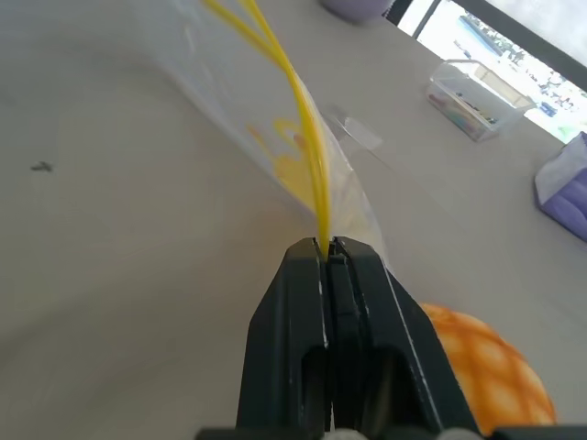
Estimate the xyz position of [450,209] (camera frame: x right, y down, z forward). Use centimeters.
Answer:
(12.9, -1.0, 28.8)

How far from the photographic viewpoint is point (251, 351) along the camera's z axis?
0.205ft

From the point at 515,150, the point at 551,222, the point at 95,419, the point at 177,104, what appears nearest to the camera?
the point at 95,419

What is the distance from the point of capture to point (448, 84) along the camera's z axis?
448 millimetres

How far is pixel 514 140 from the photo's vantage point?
18.13 inches

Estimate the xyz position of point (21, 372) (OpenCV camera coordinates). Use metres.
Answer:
(-0.085, 0.047, 0.112)

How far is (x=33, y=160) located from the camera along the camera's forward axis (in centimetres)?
16.4

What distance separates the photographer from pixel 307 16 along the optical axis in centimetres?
47.0

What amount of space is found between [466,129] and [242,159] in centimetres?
31.2

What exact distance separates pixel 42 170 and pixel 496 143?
1.503 feet

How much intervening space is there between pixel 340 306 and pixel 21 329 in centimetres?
11.4

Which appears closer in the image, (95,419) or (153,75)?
(95,419)

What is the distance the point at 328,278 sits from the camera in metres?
0.07

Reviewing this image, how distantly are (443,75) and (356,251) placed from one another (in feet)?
1.43

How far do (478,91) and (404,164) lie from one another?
0.798ft

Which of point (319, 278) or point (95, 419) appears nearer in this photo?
point (319, 278)

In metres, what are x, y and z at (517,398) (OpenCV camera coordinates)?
(0.088, 0.069, 0.139)

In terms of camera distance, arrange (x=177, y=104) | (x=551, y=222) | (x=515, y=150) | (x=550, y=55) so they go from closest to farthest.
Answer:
1. (x=177, y=104)
2. (x=551, y=222)
3. (x=515, y=150)
4. (x=550, y=55)

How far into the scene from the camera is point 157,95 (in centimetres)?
22.7

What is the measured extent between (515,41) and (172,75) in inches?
28.59

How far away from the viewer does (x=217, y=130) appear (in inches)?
8.89

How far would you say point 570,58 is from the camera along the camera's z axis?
637 mm

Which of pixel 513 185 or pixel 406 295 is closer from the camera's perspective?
pixel 406 295
